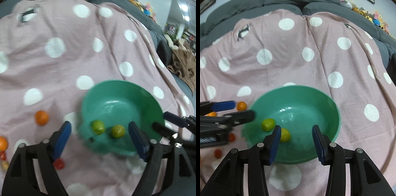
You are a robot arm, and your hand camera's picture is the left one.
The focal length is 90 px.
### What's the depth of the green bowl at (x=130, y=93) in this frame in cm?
Depth: 27.4 cm.

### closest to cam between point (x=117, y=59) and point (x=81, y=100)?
Point (x=81, y=100) is closest.

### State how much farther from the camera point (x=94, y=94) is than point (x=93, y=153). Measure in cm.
Looks like 7.2 cm.

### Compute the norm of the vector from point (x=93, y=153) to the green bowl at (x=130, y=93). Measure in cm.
About 20.2 cm apart.

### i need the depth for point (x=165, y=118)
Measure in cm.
About 14.5 cm from the camera.

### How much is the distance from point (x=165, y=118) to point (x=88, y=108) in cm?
The distance is about 17.2 cm.

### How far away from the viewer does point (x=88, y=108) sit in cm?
It's about 21.2 cm away.

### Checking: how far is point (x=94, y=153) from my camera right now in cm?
Depth: 15.8 cm.

